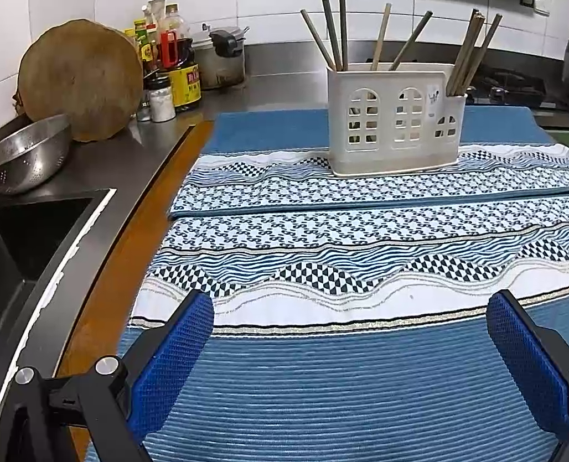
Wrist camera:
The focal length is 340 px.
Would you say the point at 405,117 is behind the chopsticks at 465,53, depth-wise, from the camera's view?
Yep.
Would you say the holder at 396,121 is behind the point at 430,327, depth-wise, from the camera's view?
Yep.
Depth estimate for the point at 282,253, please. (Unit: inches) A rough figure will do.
It's roughly 14 inches from the lens.
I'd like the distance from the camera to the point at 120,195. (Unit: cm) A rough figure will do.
The camera is 51 centimeters from the point at 120,195.
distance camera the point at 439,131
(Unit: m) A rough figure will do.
I'd estimate 0.42 meters.
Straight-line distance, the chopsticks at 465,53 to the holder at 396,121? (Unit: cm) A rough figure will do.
About 13 centimeters.
